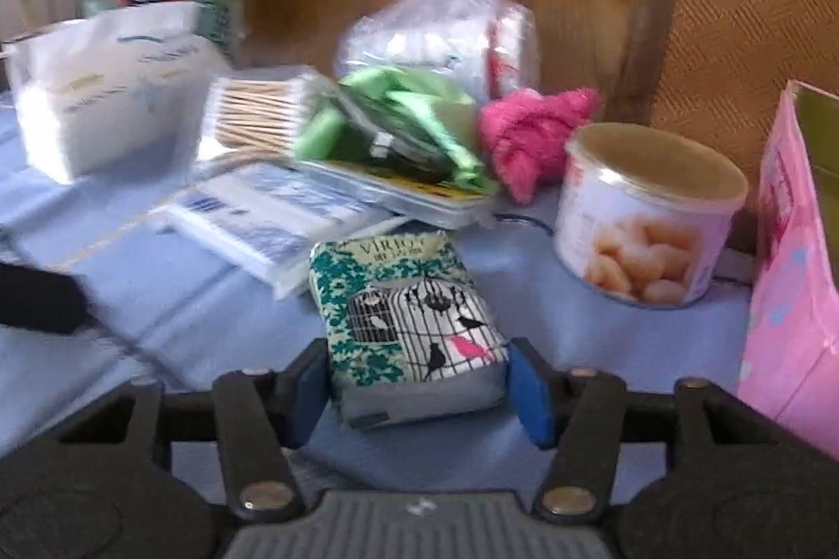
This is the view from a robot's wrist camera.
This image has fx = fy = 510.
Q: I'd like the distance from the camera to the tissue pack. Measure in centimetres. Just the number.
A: 14.9
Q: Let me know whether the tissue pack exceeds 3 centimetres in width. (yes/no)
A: Yes.
